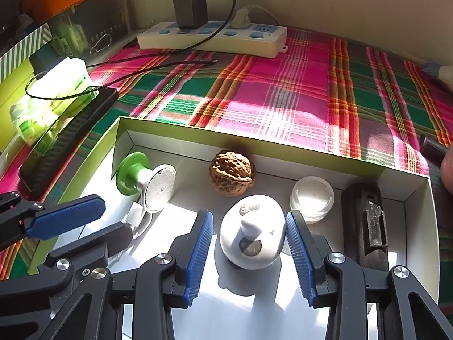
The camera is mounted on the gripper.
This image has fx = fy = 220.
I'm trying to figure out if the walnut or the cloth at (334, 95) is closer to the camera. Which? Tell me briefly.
the walnut
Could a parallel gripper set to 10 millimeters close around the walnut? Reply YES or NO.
NO
